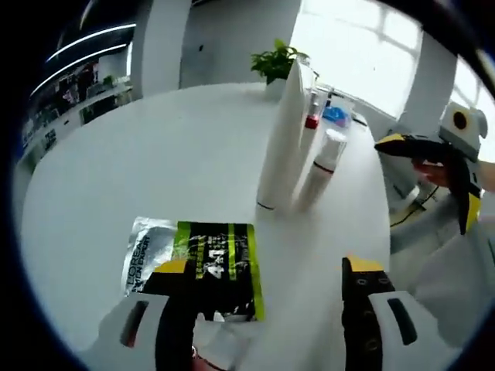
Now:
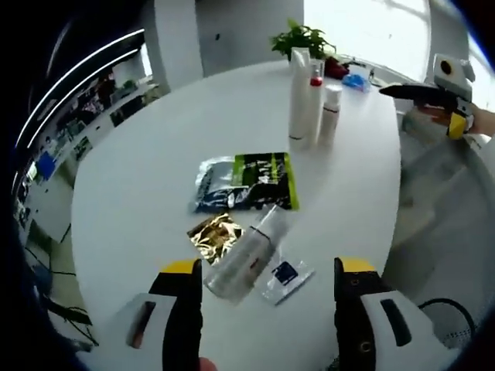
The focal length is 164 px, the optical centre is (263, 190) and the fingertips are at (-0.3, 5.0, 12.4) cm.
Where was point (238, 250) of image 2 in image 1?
out of view
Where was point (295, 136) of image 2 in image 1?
[265, 204]
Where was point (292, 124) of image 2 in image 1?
[267, 184]
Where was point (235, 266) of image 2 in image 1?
out of view
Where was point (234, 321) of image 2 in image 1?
out of view
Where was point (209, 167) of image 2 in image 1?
[144, 233]
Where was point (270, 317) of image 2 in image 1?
out of view
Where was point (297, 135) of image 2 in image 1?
[269, 204]
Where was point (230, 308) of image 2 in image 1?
out of view
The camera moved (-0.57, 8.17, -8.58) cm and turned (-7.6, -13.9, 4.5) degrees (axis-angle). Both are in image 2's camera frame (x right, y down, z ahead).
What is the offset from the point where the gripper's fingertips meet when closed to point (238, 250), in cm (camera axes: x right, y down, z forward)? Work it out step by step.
In image 1: out of view, so can't triangulate
Estimated depth ≈ 15.7 cm
Right of the camera ≈ -2.5 cm
Down from the camera ≈ 6.1 cm
From the fingertips = (right, down, depth) − fingertips = (-2.5, 6.1, 15.7) − (-0.3, 5.0, 12.4) = (-2.2, 1.1, 3.3) cm
Between the fingers? no
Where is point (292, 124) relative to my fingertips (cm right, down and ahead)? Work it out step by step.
In image 1: (267, 184)
Lens distortion: too large to triangulate
Estimated depth ≈ 24.8 cm
Right of the camera ≈ 4.8 cm
Down from the camera ≈ -10.8 cm
From the fingertips = (right, down, depth) − fingertips = (4.8, -10.8, 24.8) − (-0.3, 5.0, 12.4) = (5.1, -15.8, 12.4) cm
Between the fingers? no
